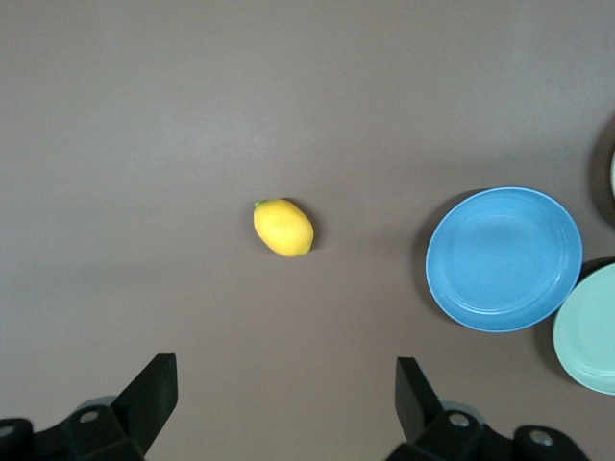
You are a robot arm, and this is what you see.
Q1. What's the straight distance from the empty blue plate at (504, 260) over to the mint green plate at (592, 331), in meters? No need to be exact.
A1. Roughly 0.16 m in a straight line.

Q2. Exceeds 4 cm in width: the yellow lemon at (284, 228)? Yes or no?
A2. Yes.

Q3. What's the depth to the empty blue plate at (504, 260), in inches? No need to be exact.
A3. 20 in.

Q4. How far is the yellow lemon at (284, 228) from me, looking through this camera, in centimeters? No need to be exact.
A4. Looks like 46 cm.

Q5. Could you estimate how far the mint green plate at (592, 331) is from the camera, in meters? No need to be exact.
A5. 0.50 m, roughly.

